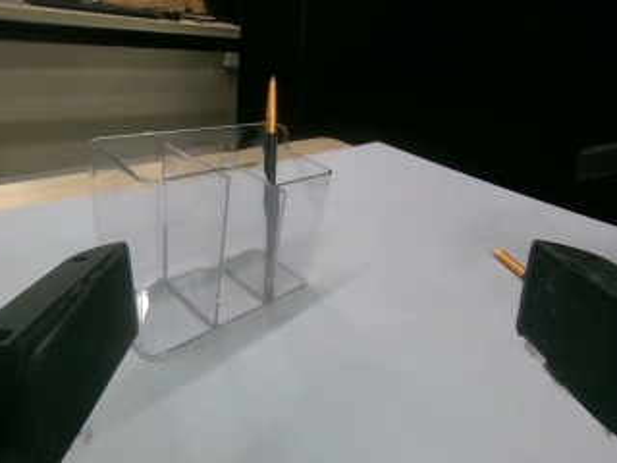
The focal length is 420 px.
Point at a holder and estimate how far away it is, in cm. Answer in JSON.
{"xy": [218, 228], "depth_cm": 20.5}
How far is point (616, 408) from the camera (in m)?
0.069
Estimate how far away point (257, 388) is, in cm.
20.9
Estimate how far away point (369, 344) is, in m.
0.251
